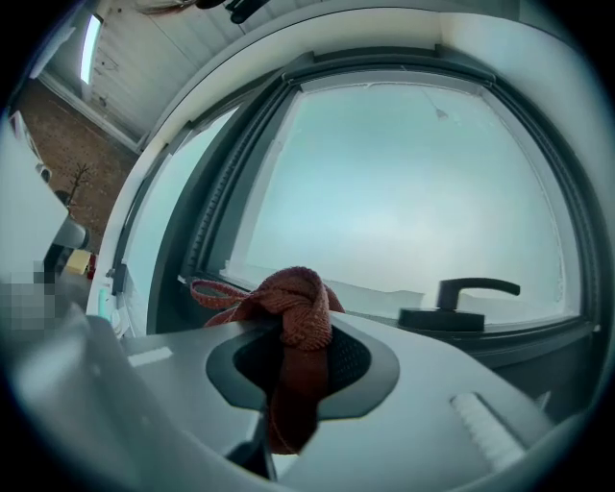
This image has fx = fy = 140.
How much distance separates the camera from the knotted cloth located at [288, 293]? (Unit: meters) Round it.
The knotted cloth located at [288, 293] sits 0.08 meters from the camera.
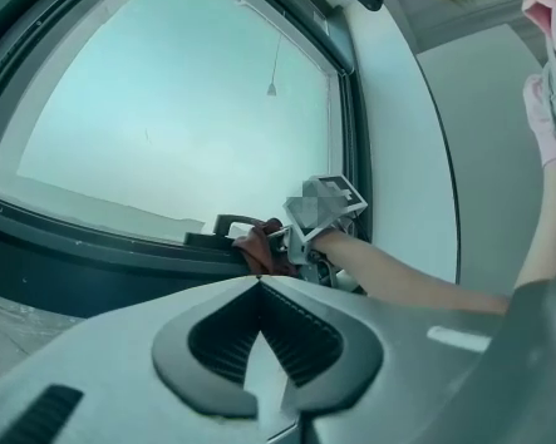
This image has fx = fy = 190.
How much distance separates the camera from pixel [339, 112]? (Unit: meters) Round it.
Pixel [339, 112] sits 0.63 meters from the camera.
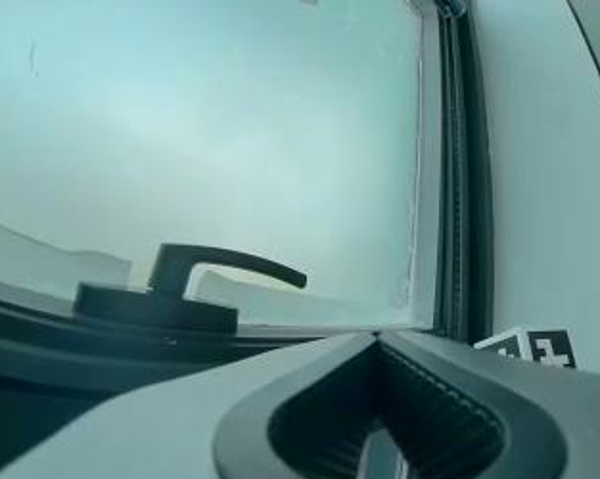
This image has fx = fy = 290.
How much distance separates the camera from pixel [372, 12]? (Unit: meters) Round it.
Pixel [372, 12] sits 0.42 meters from the camera.
